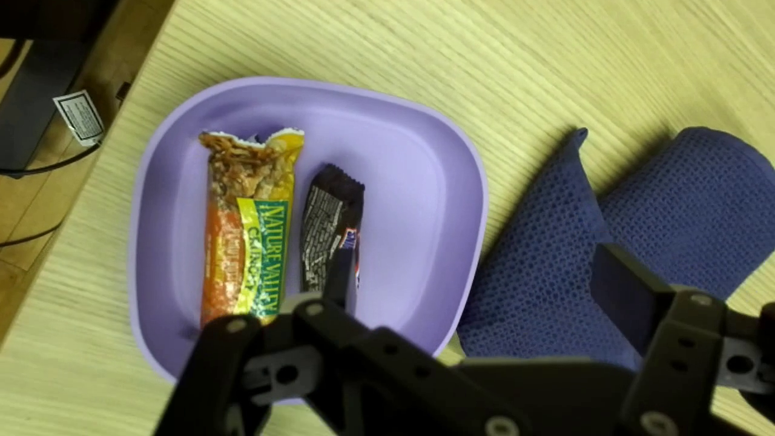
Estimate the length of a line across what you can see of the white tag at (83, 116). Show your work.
Physical size ≈ 5.0 cm
Opposite edges: (68, 124), (95, 111)
Size in the image = √((95 - 68)² + (124 - 111)²) = 30 px
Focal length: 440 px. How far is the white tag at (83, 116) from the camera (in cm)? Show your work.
Depth = focal length · physical size / size in the image = 440 · 5.0 / 30 = 73.3 cm
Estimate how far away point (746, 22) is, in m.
0.298
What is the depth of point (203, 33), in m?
0.211
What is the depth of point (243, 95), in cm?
21.3
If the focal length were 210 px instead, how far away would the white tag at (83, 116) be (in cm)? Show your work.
Depth = focal length · physical size / size in the image = 210 · 5.0 / 30 = 35.0 cm
